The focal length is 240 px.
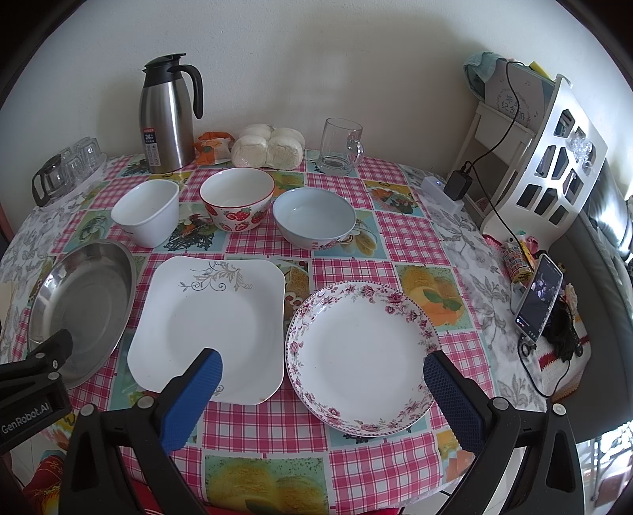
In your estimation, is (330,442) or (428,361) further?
(330,442)

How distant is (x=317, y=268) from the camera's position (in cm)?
33.4

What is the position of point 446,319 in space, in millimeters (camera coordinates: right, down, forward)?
(182, 59, 317)

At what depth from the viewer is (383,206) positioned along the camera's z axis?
45.1 cm

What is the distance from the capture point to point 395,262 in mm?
365

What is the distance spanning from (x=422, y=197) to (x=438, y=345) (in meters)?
0.39

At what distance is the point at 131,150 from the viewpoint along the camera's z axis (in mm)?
486

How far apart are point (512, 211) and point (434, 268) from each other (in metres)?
0.30

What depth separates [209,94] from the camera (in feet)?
1.43

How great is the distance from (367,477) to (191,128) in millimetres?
681

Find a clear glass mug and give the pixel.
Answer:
[342,147]

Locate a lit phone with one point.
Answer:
(540, 303)

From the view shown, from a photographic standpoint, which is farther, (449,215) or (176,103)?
(449,215)

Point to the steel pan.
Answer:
(83, 305)

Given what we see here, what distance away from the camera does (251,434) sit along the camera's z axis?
0.636 ft

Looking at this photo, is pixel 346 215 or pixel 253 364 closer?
pixel 253 364

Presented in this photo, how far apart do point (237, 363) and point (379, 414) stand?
0.516ft

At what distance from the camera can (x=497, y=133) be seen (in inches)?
16.43

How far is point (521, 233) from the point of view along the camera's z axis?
482mm

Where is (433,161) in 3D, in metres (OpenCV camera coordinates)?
(0.351, -0.368, 0.638)
